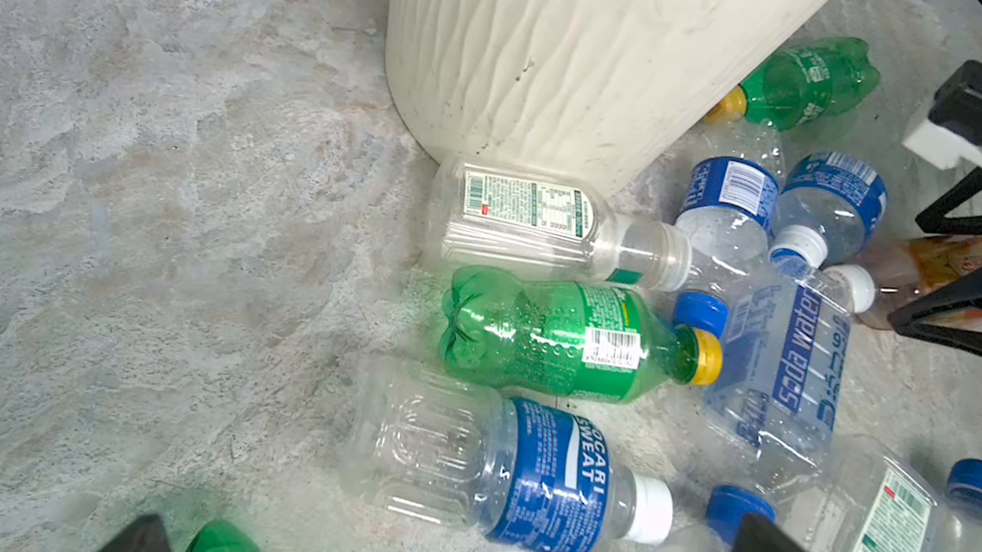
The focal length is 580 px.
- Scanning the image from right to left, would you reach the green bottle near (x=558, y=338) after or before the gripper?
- Before.
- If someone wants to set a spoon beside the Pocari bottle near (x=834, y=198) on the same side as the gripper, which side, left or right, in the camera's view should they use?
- Left.
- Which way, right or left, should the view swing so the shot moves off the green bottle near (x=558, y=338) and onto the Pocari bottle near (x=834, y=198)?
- Right.
